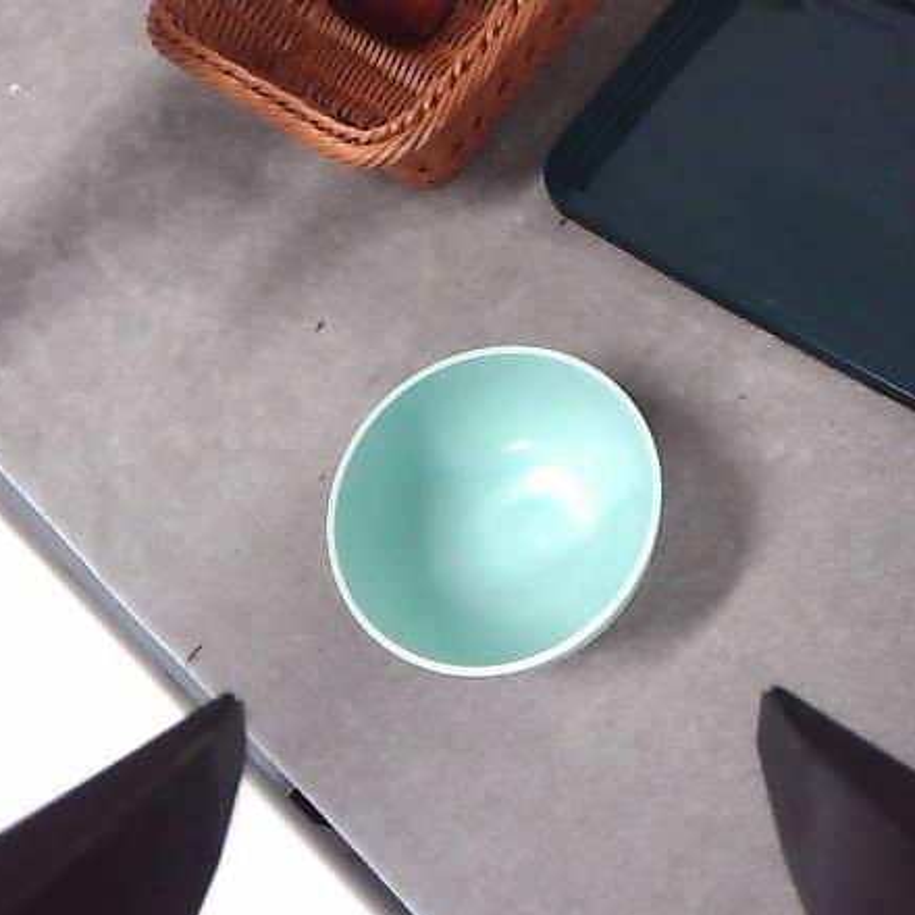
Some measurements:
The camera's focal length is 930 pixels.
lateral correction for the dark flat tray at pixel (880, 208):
right
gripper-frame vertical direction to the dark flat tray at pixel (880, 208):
up
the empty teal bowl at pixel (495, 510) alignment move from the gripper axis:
left 0.2 cm and down 7.1 cm
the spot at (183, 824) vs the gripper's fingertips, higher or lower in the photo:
lower
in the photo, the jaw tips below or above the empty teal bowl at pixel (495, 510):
below
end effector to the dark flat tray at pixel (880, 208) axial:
28.2 cm
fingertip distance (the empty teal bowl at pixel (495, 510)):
25.9 cm
